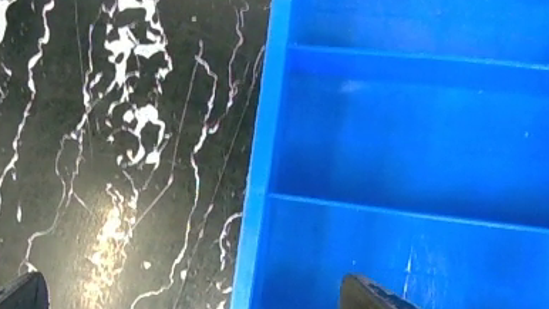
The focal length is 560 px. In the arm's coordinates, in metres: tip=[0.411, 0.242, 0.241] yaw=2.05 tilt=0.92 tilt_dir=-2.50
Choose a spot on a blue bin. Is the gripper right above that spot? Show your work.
Blue bin: pixel (450, 150)
Spot straight below the gripper: (249, 257)
Offset right in the image: about 0.118 m
Offset up in the image: about 0.064 m
Image right, in the arm's axes = (cos(yaw), sin(yaw)) = (cos(2.05), sin(2.05)) = (-0.461, 0.887)
Image up, in the arm's axes = (-sin(yaw), cos(yaw)) = (-0.887, -0.461)
Move = offset right * image right + offset up * image up = 0.118 * (-0.461, 0.887) + 0.064 * (-0.887, -0.461) = (-0.111, 0.075) m
New position = tip + move = (0.411, 0.242) + (-0.111, 0.075) = (0.300, 0.317) m
Distance to move = sqrt((-0.111)^2 + 0.075^2) = 0.134 m
Lined up (within 0.02 m)? 0.134 >= 0.02, so no
